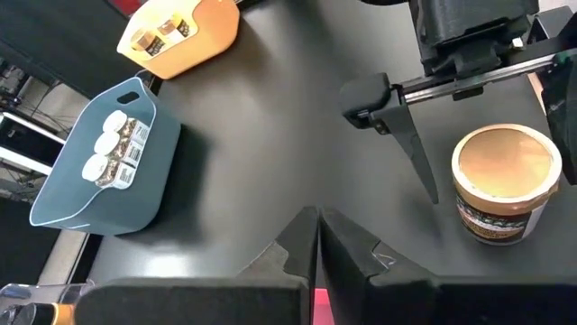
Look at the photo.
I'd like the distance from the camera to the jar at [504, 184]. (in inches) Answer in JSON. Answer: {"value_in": 7.4}
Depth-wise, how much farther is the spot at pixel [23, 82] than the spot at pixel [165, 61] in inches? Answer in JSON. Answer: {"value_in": 135.3}
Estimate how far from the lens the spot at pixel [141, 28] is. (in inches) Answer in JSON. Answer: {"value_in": 26.9}
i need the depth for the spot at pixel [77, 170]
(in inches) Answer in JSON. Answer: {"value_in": 22.1}
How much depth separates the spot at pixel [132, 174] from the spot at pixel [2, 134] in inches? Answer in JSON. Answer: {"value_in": 24.8}
